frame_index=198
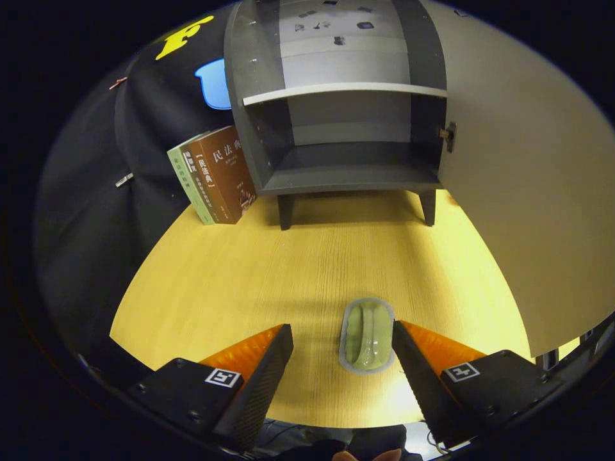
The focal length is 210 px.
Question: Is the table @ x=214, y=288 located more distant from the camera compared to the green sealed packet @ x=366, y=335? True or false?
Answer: True

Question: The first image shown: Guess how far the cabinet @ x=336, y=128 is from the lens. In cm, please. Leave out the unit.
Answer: 55.9

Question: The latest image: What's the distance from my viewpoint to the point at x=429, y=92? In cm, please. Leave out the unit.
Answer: 21.6

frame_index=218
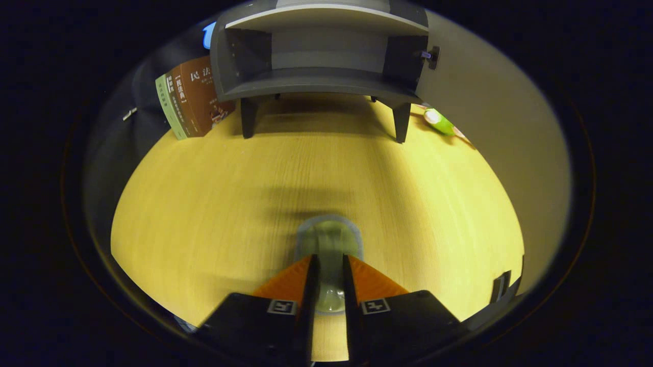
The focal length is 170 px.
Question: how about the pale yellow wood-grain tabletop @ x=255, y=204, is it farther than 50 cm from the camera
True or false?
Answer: False

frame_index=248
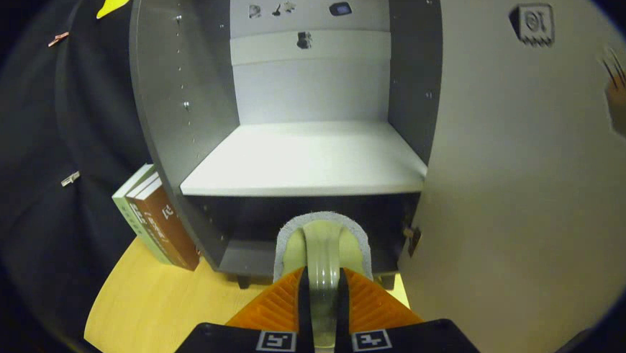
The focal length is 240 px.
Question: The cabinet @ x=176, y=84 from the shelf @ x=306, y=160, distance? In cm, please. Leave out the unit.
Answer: 23.8

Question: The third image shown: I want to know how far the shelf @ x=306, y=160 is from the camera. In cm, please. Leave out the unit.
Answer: 34.7

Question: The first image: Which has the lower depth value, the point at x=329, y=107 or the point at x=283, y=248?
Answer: point at x=283, y=248

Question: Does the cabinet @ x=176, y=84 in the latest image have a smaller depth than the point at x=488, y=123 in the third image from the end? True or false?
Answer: False

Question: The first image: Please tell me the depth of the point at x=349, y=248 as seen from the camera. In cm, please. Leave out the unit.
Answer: 39.7

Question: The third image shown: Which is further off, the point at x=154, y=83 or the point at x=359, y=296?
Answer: point at x=154, y=83

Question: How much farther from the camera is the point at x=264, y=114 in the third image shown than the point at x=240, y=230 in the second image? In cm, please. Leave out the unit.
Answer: 33.5

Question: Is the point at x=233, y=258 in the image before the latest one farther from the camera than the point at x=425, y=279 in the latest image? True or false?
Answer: False

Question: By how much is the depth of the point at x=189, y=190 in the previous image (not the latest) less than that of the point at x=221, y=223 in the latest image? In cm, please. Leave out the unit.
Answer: 20.9

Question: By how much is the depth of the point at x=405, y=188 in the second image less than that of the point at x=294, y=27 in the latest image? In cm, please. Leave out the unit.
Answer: 15.5

